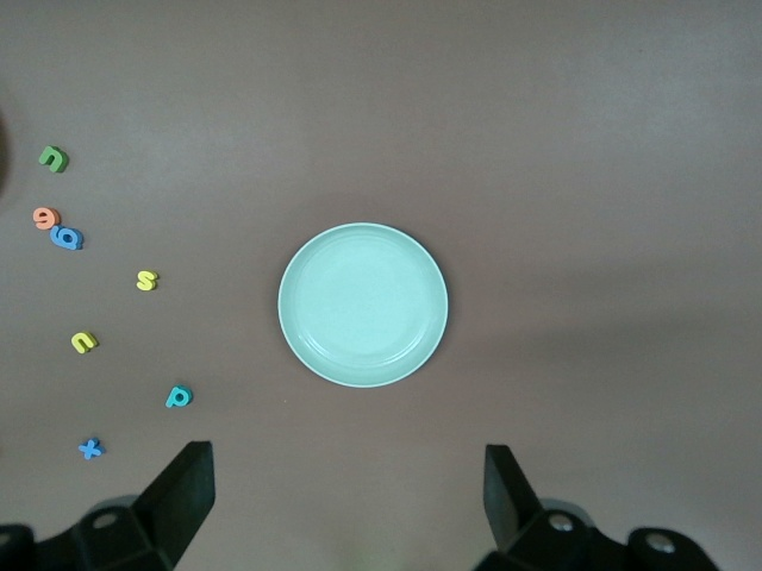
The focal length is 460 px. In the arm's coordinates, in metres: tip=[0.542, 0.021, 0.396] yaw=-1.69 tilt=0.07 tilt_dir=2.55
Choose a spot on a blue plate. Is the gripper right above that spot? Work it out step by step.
Blue plate: at (363, 292)
Going straight down, the gripper lands at: (382, 278)
Error right in the image: about -0.022 m
Error up in the image: about -0.017 m
Image right, in the arm's axes = (cos(yaw), sin(yaw)) = (cos(-1.69), sin(-1.69)) = (-0.119, -0.993)
Image up, in the arm's axes = (-sin(yaw), cos(yaw)) = (0.993, -0.119)
Move = error right * image right + error up * image up = -0.022 * (-0.119, -0.993) + (-0.017) * (0.993, -0.119) = (-0.014, 0.024) m
Target = tip + move = (0.542, 0.021) + (-0.014, 0.024) = (0.528, 0.045) m
Distance to move = sqrt((-0.014)^2 + 0.024^2) = 0.028 m
Lined up (within 0.02 m)? 0.028 >= 0.02, so no
